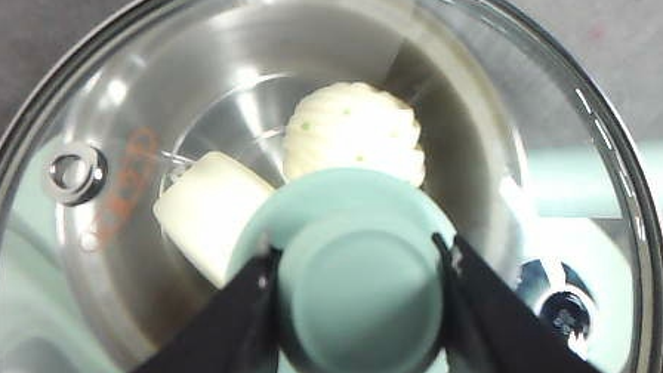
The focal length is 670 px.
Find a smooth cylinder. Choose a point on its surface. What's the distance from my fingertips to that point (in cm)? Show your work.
Where the fingertips would meet: at (367, 264), depth ≈ 12.3 cm
Smooth cylinder: at (210, 207), depth ≈ 23.8 cm
Ahead = object depth − fingertip depth = 23.8 − 12.3 = 11.5 cm
Right of the fingertips ≈ -5.5 cm
Down from the fingertips ≈ 0.8 cm
Total distance = √(ahead² + right² + down²) = √(11.5² + (-5.5)² + 0.8²) = 12.8 cm
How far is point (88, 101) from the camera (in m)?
0.16
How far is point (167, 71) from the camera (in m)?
0.18
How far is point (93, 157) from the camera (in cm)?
16.9
